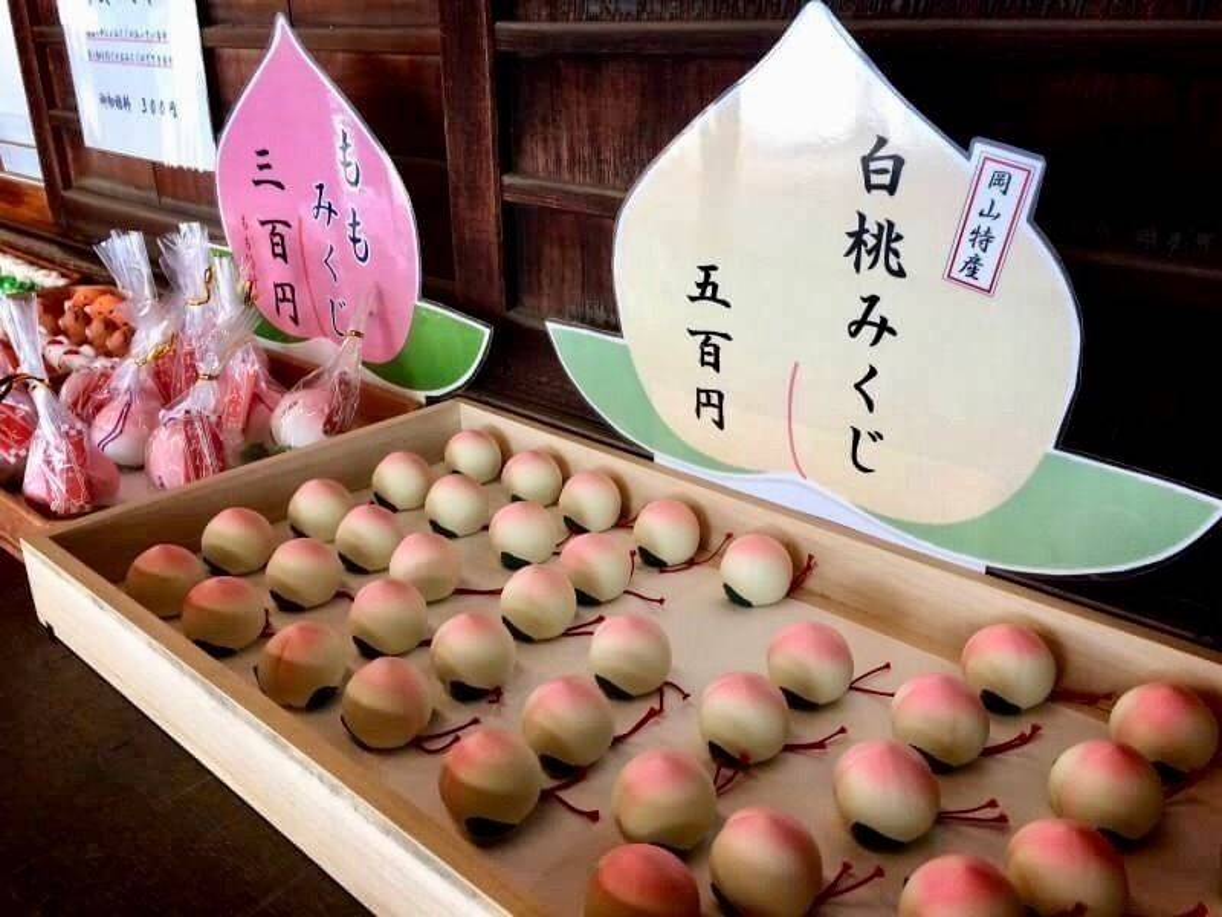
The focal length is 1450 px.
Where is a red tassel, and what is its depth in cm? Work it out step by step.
Location: (701, 561)
Opposite edges: (659, 572), (733, 535)
Apparent span = √((733 − 659)² + (572 − 535)²) = 83 px
Actual span ≈ 4.7 cm
Depth = focal length × actual span / apparent span = 1450 × 4.7 / 83 = 82.1 cm
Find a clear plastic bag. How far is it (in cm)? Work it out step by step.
Location: (139, 361)
Opposite edges: (130, 465), (139, 233)
Apparent span = √((139 − 130)² + (465 − 233)²) = 232 px
Actual span ≈ 15.3 cm
Depth = focal length × actual span / apparent span = 1450 × 15.3 / 232 = 95.6 cm
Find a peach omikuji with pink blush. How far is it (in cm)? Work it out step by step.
Location: (895, 797)
Opposite edges: (833, 777), (1008, 823)
Apparent span = √((1008 − 833)² + (823 − 777)²) = 181 px
Actual span ≈ 7.9 cm
Depth = focal length × actual span / apparent span = 1450 × 7.9 / 181 = 63.3 cm
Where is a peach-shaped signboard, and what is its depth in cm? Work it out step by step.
Location: (315, 207)
Opposite edges: (275, 23), (376, 362)
Apparent span = √((376 − 275)² + (362 − 23)²) = 354 px
Actual span ≈ 24.8 cm
Depth = focal length × actual span / apparent span = 1450 × 24.8 / 354 = 101.6 cm
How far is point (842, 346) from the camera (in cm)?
75.9
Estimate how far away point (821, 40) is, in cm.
72.0
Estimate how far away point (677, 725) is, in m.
0.70
